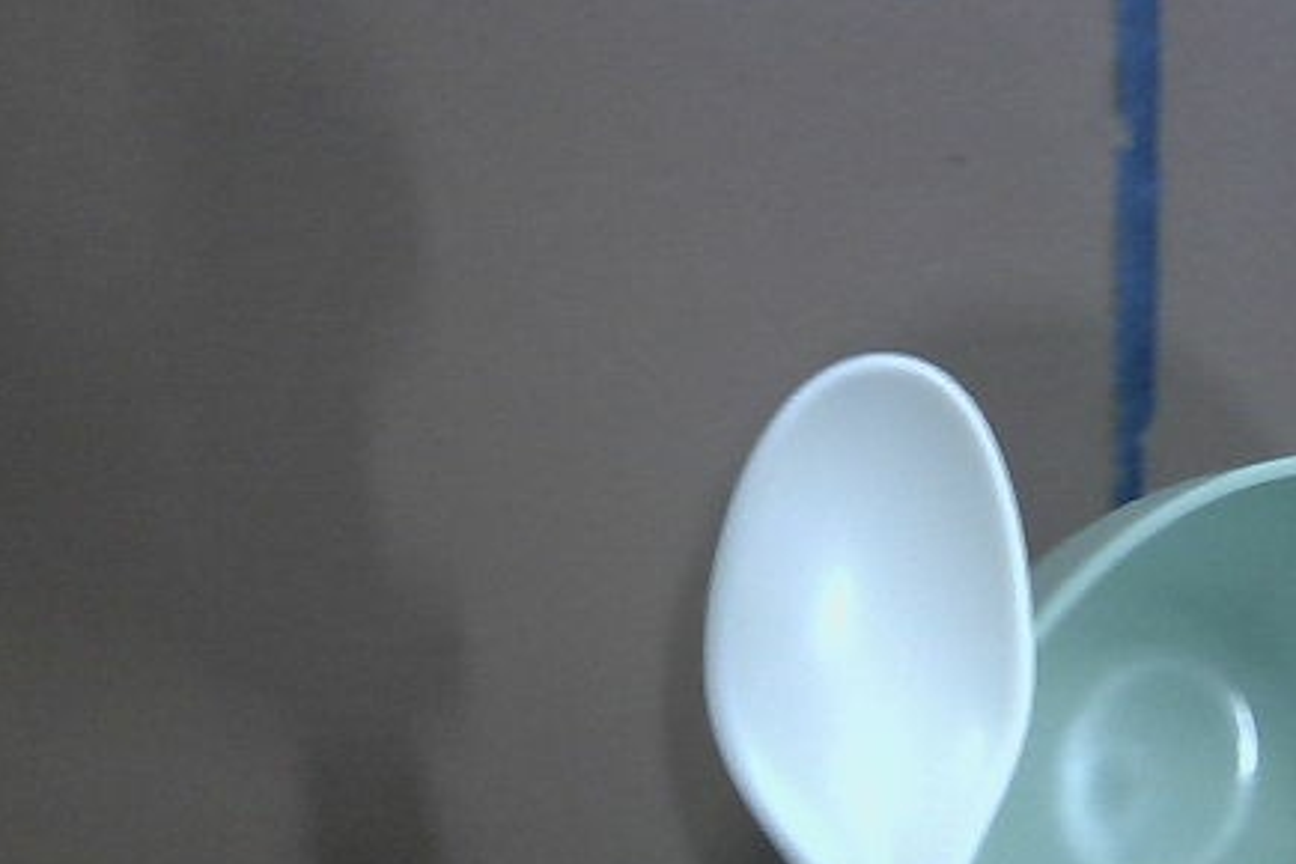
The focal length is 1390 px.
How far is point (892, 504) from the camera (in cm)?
18.8
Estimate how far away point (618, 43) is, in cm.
23.4
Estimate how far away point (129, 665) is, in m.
0.22
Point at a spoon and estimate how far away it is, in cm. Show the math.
Location: (868, 612)
Endpoints: (731, 770), (1011, 770)
Size in the image = 1011 - 731 = 280 px
True size ~ 3.3 cm
Depth = focal length * true size / size in the image = 1390 * 3.3 / 280 = 16.4 cm
